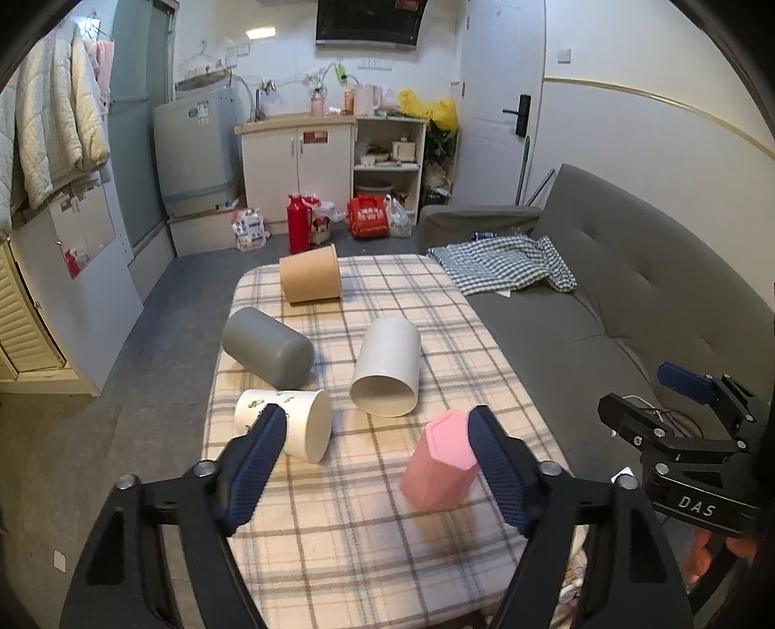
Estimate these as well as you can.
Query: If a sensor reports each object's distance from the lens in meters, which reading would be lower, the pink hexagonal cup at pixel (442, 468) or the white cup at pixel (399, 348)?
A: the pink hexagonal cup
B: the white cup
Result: A
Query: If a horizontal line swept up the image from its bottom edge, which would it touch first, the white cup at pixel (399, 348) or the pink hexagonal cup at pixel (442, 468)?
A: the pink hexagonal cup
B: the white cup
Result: A
